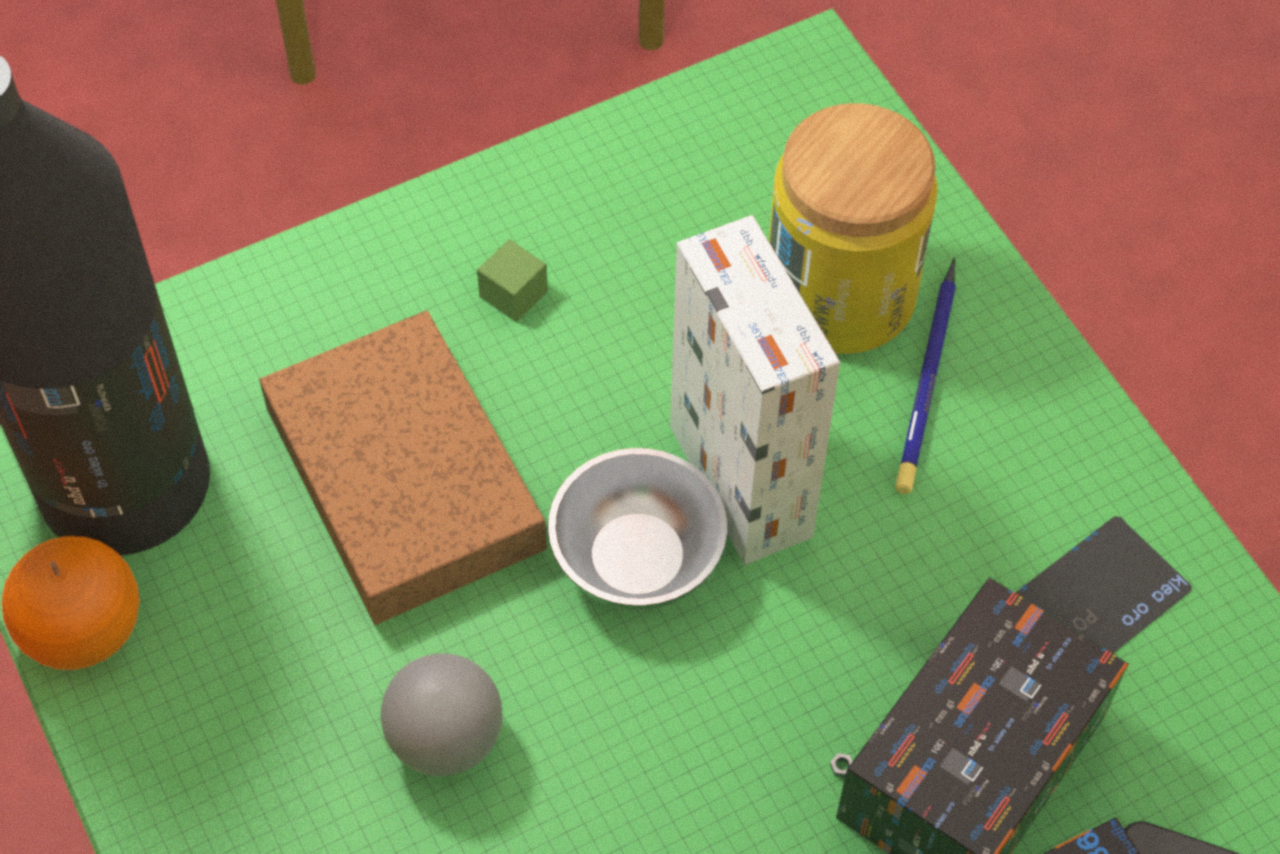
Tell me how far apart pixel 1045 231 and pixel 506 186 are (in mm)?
1184

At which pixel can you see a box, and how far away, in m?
(981, 732), 0.998 m

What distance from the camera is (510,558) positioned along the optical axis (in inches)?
43.32

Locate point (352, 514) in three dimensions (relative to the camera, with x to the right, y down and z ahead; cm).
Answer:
(-14.0, 4.3, 108.6)

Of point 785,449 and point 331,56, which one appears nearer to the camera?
point 785,449

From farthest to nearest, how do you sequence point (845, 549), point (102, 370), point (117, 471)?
point (845, 549) > point (117, 471) > point (102, 370)

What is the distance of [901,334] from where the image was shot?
1182mm

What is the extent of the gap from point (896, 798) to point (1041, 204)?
4.698ft

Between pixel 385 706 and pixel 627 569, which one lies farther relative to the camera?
pixel 627 569

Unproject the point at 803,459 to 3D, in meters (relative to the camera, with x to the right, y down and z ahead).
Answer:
(0.076, 0.015, 1.041)

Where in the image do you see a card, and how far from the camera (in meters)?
(1108, 586), 1.103 meters

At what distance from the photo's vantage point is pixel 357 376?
1.128 m

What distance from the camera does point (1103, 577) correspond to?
1.106 metres

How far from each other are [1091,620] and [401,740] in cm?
34.3

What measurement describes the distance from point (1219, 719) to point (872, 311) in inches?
10.41

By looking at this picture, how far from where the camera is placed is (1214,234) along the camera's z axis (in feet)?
7.561

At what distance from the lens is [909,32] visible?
2.445 metres

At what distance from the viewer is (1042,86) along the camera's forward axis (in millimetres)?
2406

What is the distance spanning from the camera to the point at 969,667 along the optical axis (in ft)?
3.330
